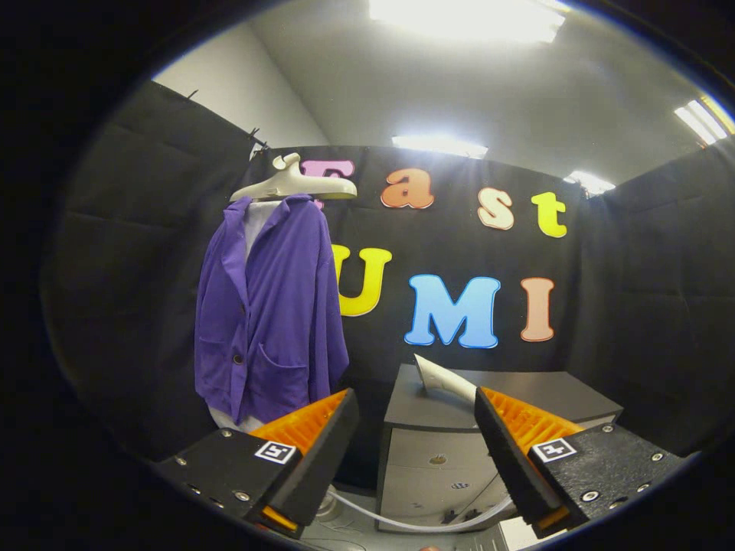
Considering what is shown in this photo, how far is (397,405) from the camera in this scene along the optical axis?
0.41m

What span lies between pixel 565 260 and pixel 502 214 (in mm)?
370

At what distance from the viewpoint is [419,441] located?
32.7 centimetres

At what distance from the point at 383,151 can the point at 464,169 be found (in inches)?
15.50

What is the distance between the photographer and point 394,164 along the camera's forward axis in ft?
3.41

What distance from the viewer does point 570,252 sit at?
0.84 metres

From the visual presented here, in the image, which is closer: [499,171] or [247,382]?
[247,382]

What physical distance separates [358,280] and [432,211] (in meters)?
0.43

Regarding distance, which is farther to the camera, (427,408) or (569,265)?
(569,265)

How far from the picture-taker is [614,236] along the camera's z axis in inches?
27.83

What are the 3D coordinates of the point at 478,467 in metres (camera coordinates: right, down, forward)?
(0.186, 0.426, 0.303)

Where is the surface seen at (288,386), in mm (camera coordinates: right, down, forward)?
(-158, 231, 410)

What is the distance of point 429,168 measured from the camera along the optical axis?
39.87 inches

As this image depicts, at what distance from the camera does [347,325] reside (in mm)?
909

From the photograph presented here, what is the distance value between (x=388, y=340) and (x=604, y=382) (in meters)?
0.96

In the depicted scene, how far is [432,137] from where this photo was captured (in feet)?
7.90

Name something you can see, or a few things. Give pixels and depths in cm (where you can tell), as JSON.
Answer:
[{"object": "pale hanger", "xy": [295, 184]}, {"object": "purple jacket", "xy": [270, 306], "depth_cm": 44.7}, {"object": "white hose", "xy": [426, 529]}, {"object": "grey cabinet", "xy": [530, 390], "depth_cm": 42.9}]

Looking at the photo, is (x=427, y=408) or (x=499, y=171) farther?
(x=499, y=171)
